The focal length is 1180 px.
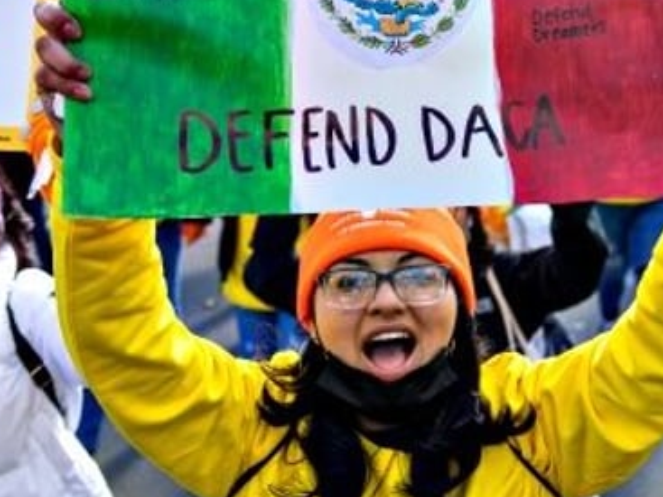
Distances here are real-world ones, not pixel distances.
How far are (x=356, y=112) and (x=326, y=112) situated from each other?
0.04 m

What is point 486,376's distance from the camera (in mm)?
2040

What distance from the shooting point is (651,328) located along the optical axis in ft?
5.95

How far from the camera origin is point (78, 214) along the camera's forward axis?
5.16 ft

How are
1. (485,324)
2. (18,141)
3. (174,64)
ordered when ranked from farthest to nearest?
(485,324) > (18,141) > (174,64)

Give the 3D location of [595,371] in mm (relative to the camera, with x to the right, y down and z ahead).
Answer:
(430, 199, 1925)

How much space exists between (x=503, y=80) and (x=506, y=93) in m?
0.02

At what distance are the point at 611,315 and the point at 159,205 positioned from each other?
193 inches

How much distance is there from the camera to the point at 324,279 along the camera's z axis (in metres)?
2.00

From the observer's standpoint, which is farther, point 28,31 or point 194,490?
point 28,31

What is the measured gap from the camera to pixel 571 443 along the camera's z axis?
194 cm

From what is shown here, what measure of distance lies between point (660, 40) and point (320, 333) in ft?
2.47

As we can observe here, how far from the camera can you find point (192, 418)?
6.23ft

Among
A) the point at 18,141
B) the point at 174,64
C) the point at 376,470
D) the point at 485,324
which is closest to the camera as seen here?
the point at 174,64

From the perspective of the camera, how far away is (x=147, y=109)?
1589 mm

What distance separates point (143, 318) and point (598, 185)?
2.34ft

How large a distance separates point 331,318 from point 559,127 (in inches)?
21.1

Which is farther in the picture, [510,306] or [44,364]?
[510,306]

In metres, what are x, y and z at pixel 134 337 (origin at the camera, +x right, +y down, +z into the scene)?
(-0.30, 0.13, 1.82)

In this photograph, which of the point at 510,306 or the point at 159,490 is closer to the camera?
the point at 510,306

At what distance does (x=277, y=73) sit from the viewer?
1.63 m

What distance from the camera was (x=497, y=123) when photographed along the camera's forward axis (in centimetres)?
165

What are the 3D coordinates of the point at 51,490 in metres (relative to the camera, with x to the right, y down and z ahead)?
(-0.61, 0.53, 2.68)
